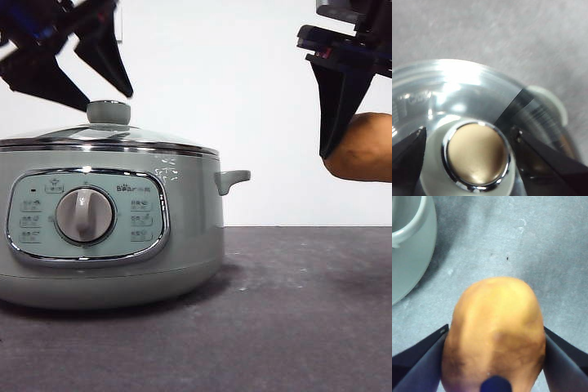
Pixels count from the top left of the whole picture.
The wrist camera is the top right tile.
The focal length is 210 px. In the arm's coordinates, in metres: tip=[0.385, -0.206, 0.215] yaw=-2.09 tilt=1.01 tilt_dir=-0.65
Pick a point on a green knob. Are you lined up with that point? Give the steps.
Green knob: pixel (476, 153)
Going straight down, the gripper lands at: (467, 137)
Gap right in the picture: about 0.007 m
Gap up in the picture: about -0.010 m
Picture right, in the arm's axes = (cos(yaw), sin(yaw)) = (cos(-2.09), sin(-2.09)) = (-0.496, -0.868)
Picture up, in the arm's axes = (-sin(yaw), cos(yaw)) = (0.868, -0.496)
Move = gap right * picture right + gap up * picture up = 0.007 * (-0.496, -0.868) + (-0.010) * (0.868, -0.496) = (-0.012, -0.001) m
New position = tip + move = (0.385, -0.206) + (-0.012, -0.001) = (0.373, -0.207) m
Distance to move = sqrt((-0.012)^2 + (-0.001)^2) = 0.012 m
Lined up (within 0.02 m)? 0.012 < 0.02, so yes
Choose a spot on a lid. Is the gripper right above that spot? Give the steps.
Lid: pixel (411, 101)
Going straight down, the gripper lands at: (467, 137)
Gap right in the picture: about -0.049 m
Gap up in the picture: about 0.068 m
Picture right, in the arm's axes = (cos(yaw), sin(yaw)) = (cos(-2.09), sin(-2.09)) = (-0.496, -0.868)
Picture up, in the arm's axes = (-sin(yaw), cos(yaw)) = (0.868, -0.496)
Move = gap right * picture right + gap up * picture up = -0.049 * (-0.496, -0.868) + 0.068 * (0.868, -0.496) = (0.083, 0.009) m
New position = tip + move = (0.385, -0.206) + (0.083, 0.009) = (0.468, -0.197) m
Distance to move = sqrt(0.083^2 + 0.009^2) = 0.083 m
Lined up (within 0.02 m)? 0.083 >= 0.02, so no
